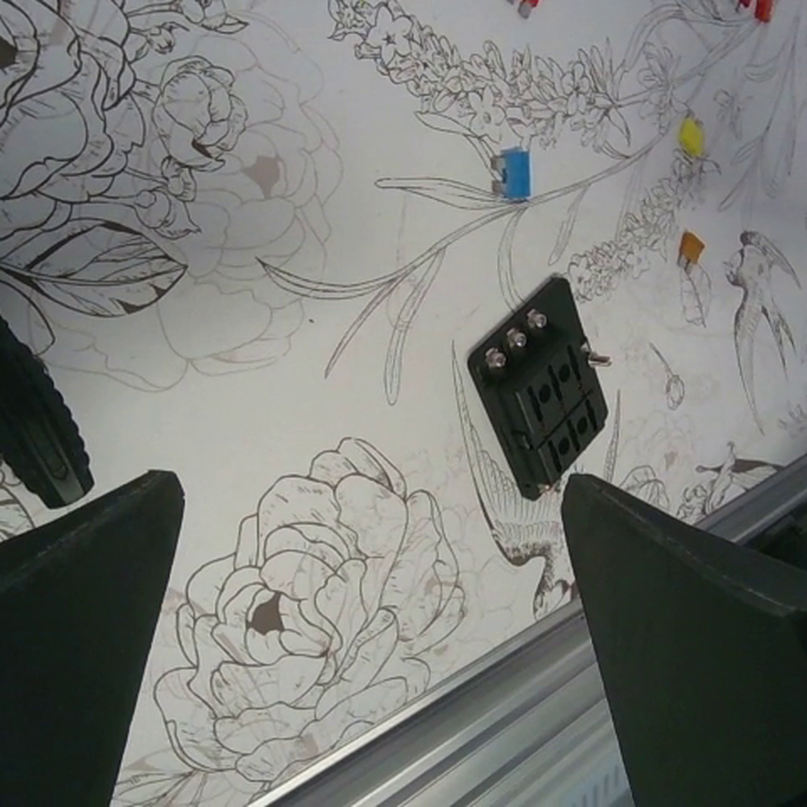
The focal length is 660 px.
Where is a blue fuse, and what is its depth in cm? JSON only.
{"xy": [513, 160], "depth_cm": 27.7}
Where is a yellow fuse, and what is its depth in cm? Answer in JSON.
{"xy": [691, 135], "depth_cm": 36.1}
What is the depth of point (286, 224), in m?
0.220
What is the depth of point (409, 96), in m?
0.243
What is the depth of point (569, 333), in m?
0.296
